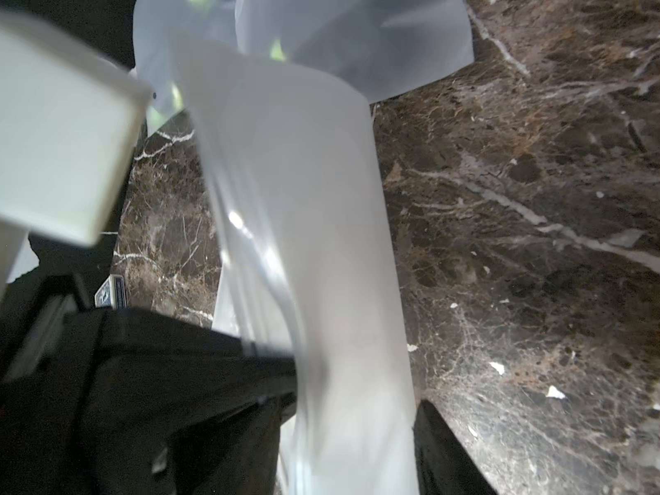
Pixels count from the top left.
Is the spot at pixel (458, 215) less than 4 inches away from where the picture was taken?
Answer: no
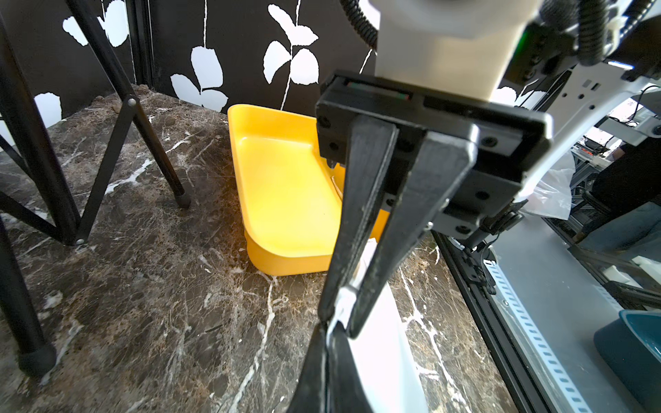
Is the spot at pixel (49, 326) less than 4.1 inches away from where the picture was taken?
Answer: no
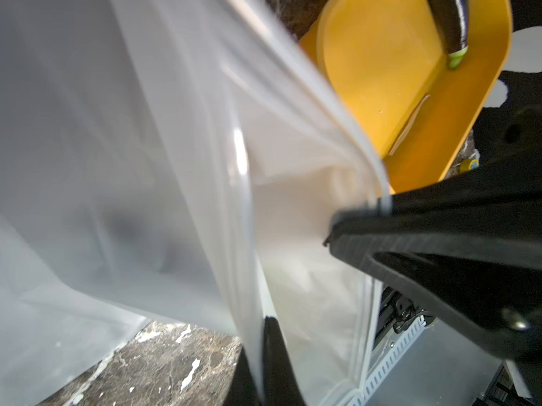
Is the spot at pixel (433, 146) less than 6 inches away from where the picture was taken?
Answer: no
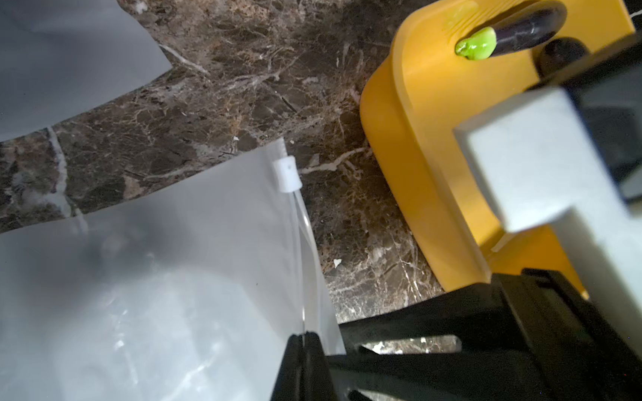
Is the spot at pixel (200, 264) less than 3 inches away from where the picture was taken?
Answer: no
